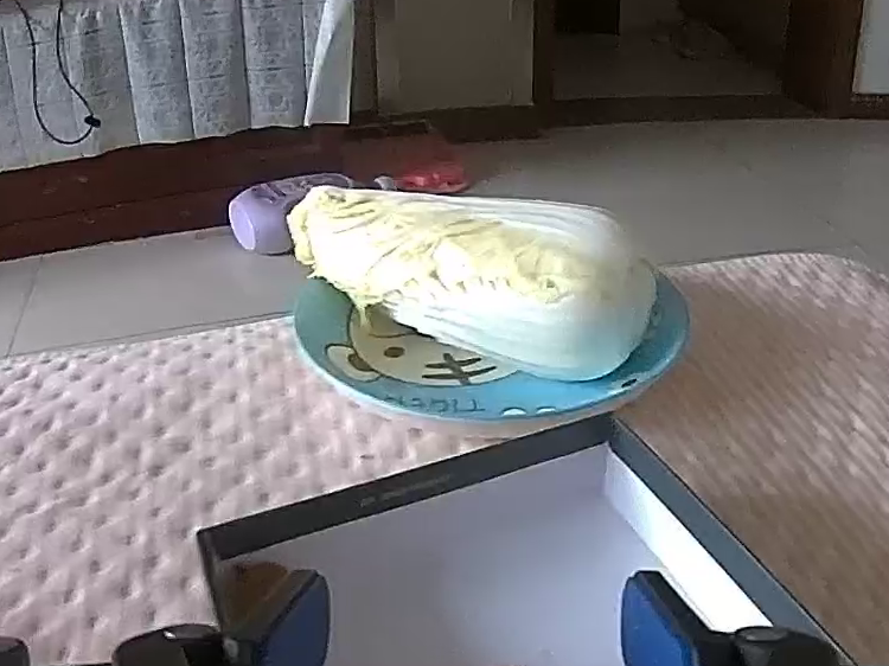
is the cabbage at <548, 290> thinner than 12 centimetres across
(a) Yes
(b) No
(a) Yes

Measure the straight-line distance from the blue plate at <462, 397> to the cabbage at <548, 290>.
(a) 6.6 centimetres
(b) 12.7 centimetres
(a) 6.6 centimetres

